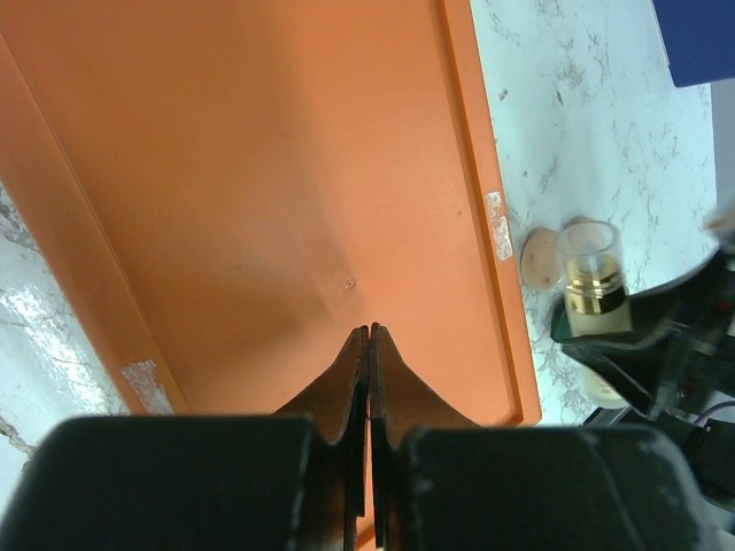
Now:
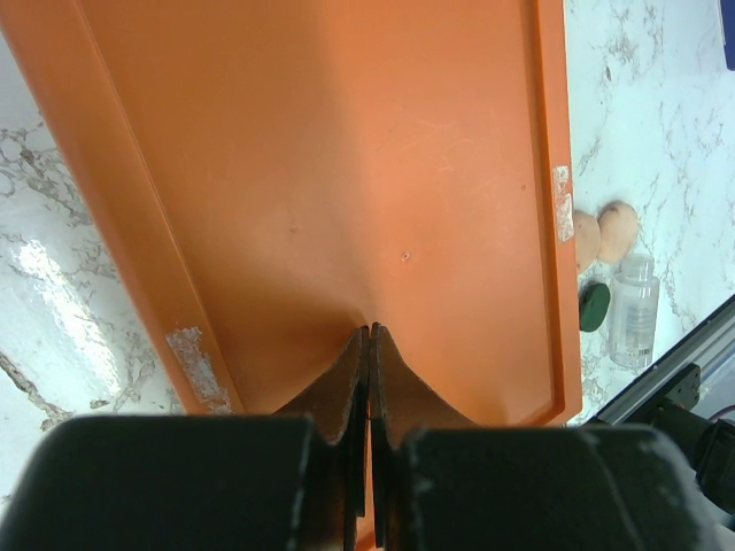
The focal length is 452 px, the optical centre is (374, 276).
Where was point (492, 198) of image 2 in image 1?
[429, 225]
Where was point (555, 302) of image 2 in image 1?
[502, 317]
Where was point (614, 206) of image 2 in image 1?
[578, 220]
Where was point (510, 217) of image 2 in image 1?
[449, 242]
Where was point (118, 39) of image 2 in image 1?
[67, 113]
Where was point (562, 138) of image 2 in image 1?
[491, 167]
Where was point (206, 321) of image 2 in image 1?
[160, 355]
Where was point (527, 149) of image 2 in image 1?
[459, 179]
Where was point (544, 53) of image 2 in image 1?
[465, 93]
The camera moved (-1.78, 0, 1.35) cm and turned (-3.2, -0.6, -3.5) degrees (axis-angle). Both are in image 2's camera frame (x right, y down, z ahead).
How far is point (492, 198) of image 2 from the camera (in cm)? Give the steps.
Match in image 1: (429, 225)
Lens distortion: small
With the camera's turn undone = (429, 225) rotated by (3.2, 0.6, 3.5) degrees = (438, 203)
Disparity in x = 438 - 492 = -54 px
Pixels from centre = 438 - 374 = 64 px
Depth = (focal length * move right - pixels from centre * move ahead) / disparity = (452 * (-1.78) - 64 * 1.35) / (-54) = (-804.56 - 86.4) / (-54) = -890.96 / (-54) = 16.5 cm
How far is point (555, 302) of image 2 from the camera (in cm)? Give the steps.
Match in image 1: (502, 317)
Lens distortion: small
With the camera's turn undone = (502, 317) rotated by (3.2, 0.6, 3.5) degrees = (505, 300)
Disparity in x = 505 - 555 = -50 px
Pixels from centre = 505 - 374 = 131 px
Depth = (focal length * move right - pixels from centre * move ahead) / disparity = (452 * (-1.78) - 131 * 1.35) / (-50) = (-804.56 - 176.85) / (-50) = -981.41 / (-50) = 19.6 cm
